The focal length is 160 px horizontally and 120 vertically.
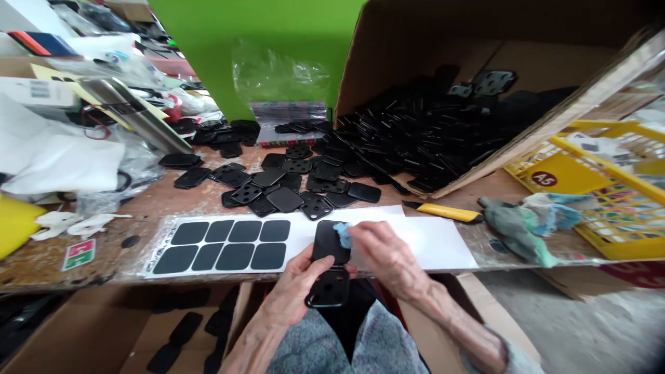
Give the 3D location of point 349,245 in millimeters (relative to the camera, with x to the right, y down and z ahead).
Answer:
(20, 122, 254)

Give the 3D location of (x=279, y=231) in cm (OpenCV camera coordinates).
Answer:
(-11.2, 11.9, 32.4)

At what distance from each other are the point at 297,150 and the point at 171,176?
34.6 centimetres

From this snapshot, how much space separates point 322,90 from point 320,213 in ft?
1.66

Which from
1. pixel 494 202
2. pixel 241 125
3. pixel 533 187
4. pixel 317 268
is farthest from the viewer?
pixel 241 125

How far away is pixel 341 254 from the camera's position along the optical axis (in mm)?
248

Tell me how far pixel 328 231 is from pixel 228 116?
616 mm

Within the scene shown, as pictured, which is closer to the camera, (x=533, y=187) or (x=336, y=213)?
(x=336, y=213)

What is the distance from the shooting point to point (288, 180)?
416mm

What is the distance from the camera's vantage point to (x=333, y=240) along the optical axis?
25.4 cm

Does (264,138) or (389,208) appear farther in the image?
(264,138)

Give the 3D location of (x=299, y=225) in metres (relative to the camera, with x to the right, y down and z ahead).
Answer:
(-0.075, 0.107, 0.333)

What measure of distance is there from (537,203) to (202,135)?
0.97 m

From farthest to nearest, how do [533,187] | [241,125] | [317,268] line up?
1. [241,125]
2. [533,187]
3. [317,268]

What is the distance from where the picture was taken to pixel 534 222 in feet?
1.14

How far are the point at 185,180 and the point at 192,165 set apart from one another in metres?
0.08

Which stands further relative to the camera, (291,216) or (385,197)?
(385,197)

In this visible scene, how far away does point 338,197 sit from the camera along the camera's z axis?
38.6cm

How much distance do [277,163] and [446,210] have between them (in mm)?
459

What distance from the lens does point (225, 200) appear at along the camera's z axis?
37.1 centimetres

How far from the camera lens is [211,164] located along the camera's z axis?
47.1 centimetres

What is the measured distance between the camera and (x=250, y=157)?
0.50 meters

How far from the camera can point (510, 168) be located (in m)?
0.49
